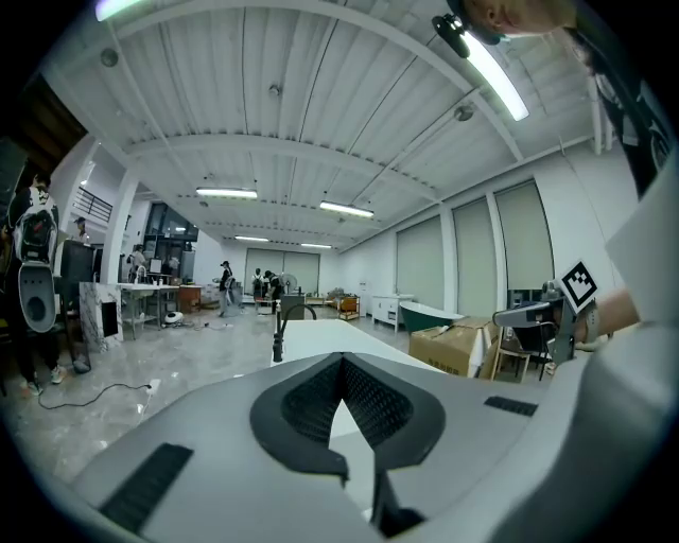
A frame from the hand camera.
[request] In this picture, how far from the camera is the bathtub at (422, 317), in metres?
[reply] 2.46
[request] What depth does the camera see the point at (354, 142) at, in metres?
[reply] 1.83
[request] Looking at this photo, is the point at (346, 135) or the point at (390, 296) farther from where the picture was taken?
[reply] point at (390, 296)
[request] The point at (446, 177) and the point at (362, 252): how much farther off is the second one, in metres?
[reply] 3.54
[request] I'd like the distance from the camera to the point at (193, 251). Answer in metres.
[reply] 4.63
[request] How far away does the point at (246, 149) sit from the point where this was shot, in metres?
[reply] 1.61
